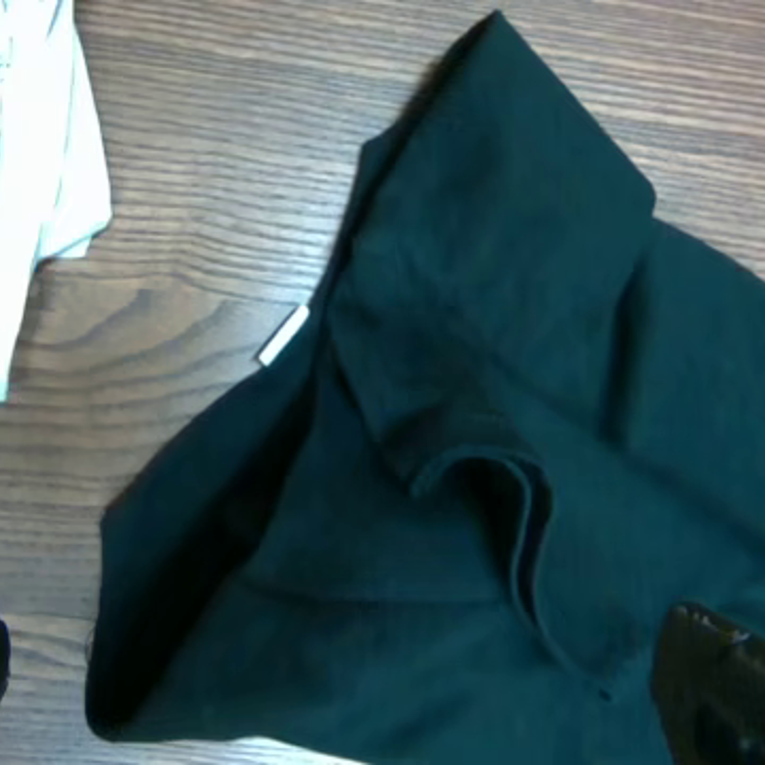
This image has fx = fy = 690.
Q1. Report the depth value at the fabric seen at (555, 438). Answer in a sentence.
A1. The z-distance from the camera to the fabric seen at (555, 438) is 0.265m.

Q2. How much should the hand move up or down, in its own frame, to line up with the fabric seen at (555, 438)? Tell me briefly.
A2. It's 0.063m down.

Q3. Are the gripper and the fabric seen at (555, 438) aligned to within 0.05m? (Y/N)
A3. N

